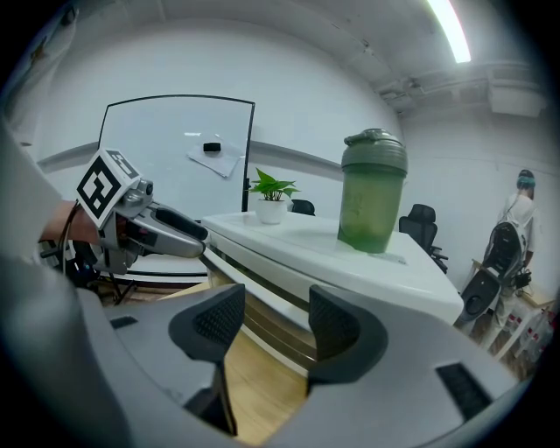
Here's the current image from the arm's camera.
pixel 226,155 vs pixel 164,220 depth delta ... 627 millimetres
pixel 179,179 depth from viewpoint ... 731 millimetres
lens-to-pixel 346,227 distance ... 166 millimetres
